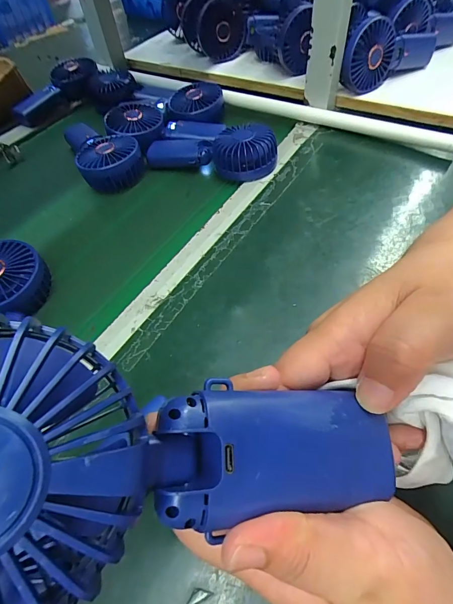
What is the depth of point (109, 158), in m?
0.488
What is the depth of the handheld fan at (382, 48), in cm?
54.1
